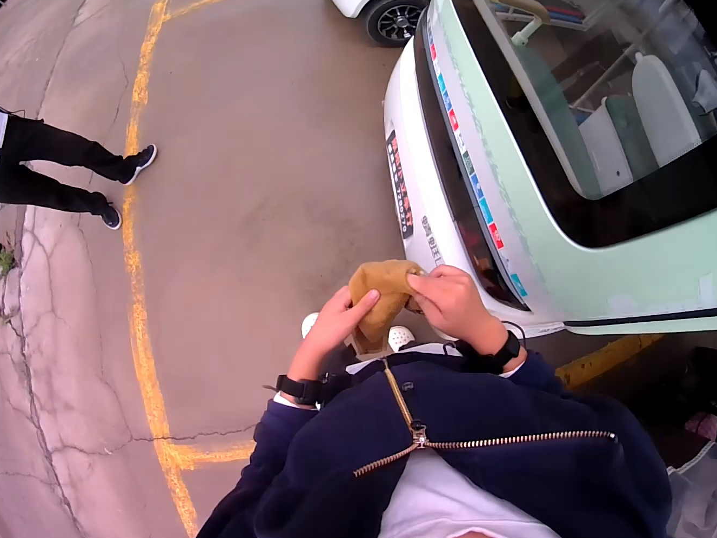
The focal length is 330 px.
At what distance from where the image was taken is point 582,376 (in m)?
1.381

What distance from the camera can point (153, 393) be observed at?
134.8 cm

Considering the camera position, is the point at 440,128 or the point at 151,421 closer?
the point at 440,128

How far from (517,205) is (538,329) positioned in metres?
0.524

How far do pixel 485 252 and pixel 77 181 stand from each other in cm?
216.7

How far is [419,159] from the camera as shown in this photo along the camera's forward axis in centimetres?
78.2

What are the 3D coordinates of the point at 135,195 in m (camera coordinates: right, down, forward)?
(-1.175, -0.394, 1.447)

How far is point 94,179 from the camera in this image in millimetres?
1479

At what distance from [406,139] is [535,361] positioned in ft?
2.092

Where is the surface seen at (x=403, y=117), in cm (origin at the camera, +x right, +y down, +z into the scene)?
(12.6, -41.1, 83.5)

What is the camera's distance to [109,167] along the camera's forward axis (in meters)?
1.271

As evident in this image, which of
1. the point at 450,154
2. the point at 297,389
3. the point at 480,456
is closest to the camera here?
the point at 480,456

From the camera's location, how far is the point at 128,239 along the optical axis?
1432 millimetres

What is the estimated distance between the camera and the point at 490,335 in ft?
1.313

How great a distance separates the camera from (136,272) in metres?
1.380

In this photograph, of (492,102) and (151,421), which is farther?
(151,421)

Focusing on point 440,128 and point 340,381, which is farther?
point 440,128

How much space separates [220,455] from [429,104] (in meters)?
1.606

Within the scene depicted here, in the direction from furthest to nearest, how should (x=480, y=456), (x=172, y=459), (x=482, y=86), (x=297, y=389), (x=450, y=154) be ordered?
(x=172, y=459)
(x=450, y=154)
(x=482, y=86)
(x=297, y=389)
(x=480, y=456)

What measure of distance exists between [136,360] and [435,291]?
1.600 m

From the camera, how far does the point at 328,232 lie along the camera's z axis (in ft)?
4.679

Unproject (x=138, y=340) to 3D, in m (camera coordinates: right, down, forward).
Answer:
(-1.085, 0.357, 1.363)

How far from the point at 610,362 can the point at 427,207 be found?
1.516 metres
